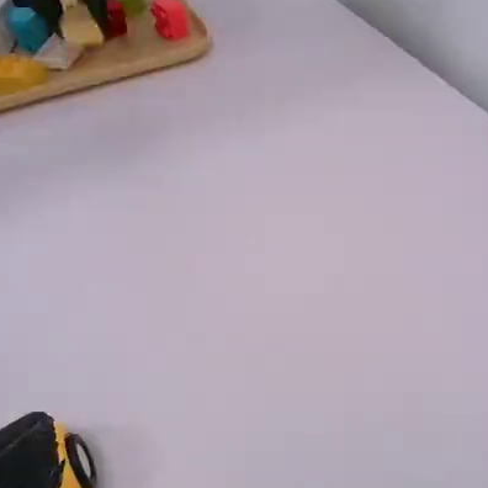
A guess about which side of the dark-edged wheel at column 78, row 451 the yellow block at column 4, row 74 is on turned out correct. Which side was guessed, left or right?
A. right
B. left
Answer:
B
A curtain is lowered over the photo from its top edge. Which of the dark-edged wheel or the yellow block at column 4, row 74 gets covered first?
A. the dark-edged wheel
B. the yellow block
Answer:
B
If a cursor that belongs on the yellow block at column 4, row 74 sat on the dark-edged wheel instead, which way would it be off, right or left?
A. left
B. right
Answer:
B
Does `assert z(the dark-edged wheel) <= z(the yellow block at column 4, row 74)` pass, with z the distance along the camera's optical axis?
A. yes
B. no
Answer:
A
